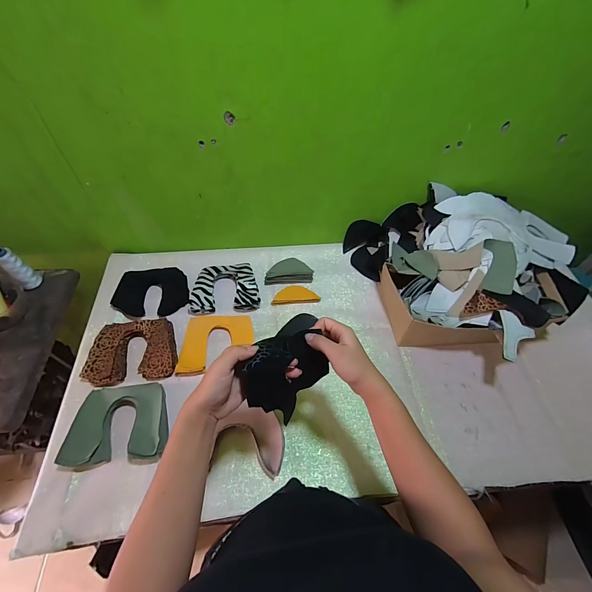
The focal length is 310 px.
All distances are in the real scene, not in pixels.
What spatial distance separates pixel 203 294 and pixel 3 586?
1219mm

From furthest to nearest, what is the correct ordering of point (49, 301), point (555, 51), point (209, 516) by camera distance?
point (49, 301) → point (555, 51) → point (209, 516)

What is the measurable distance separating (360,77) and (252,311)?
512 mm

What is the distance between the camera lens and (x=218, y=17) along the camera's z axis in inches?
18.07

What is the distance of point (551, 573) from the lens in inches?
42.42

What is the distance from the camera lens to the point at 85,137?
1.932 ft

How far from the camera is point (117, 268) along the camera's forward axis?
75.5 cm

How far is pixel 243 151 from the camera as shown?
2.082 ft

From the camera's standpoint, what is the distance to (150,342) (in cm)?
65.3

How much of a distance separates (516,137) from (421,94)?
0.249m

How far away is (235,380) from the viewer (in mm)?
388

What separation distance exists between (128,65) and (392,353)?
71.5 centimetres

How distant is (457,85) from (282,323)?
58.7 cm

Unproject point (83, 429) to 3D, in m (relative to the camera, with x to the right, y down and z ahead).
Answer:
(-0.368, 0.232, 0.532)

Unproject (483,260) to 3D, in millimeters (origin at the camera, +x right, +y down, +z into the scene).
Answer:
(383, -72, 630)

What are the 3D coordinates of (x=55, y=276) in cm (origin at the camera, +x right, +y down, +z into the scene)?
(-61.2, -5.0, 78.2)

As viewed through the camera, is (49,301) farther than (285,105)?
Yes

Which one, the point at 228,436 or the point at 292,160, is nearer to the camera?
the point at 228,436

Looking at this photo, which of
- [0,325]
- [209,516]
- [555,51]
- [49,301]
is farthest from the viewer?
[49,301]

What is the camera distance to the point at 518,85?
23.13 inches

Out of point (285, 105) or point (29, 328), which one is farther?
point (29, 328)

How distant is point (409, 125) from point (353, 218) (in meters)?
0.237

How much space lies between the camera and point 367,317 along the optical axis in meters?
0.729
